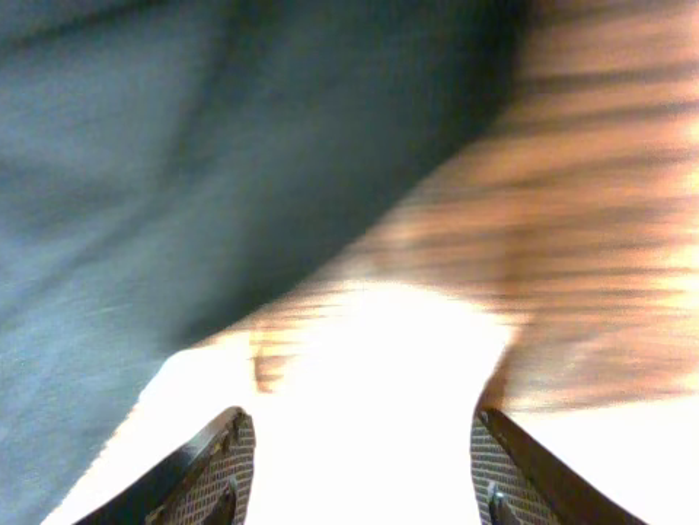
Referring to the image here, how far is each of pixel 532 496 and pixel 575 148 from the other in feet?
0.164

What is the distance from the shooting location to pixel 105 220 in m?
0.091

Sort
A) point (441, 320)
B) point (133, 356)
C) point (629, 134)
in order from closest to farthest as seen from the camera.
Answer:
point (629, 134)
point (441, 320)
point (133, 356)

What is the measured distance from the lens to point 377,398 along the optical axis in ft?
0.324

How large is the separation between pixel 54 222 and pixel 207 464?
0.189ft

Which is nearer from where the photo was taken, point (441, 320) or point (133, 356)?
point (441, 320)

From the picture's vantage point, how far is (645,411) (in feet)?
0.286

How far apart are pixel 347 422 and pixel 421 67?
0.074 metres

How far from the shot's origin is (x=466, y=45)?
0.213 ft

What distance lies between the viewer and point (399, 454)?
0.346ft

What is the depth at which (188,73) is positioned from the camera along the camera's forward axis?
0.075 metres

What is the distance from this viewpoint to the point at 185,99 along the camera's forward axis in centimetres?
7.7

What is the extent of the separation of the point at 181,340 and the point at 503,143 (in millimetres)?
76

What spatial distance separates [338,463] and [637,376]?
6.6cm

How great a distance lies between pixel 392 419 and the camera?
0.101 m

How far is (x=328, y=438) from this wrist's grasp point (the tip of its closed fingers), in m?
0.015

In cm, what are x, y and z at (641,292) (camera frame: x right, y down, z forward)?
(4.8, 0.5, 7.6)

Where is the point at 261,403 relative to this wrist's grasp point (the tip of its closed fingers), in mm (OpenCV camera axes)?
(-22, -3, 12)

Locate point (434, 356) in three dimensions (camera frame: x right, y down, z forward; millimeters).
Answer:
(16, 18, 91)

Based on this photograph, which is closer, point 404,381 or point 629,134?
point 629,134

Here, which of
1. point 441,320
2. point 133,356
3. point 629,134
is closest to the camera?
point 629,134

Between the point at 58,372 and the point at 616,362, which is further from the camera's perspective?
the point at 58,372

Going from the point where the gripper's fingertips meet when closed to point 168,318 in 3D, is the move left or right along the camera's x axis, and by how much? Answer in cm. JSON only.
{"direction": "left", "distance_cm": 4.0}

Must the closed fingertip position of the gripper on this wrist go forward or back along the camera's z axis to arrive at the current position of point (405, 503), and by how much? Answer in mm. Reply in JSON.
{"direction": "forward", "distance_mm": 18}

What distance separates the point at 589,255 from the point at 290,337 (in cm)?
5.7

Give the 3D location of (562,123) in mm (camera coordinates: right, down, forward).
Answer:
(31, -20, 67)

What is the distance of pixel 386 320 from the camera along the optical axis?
0.293 ft
